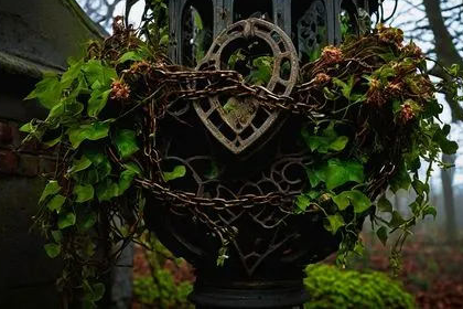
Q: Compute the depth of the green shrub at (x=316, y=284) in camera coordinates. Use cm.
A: 211.7
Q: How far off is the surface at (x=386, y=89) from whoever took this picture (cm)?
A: 111.3
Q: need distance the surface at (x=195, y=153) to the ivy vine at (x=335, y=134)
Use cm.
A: 24.0
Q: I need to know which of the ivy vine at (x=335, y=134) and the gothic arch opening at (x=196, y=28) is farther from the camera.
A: gothic arch opening
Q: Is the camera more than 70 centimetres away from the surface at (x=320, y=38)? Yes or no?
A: yes
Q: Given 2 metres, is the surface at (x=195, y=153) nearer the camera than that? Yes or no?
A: yes
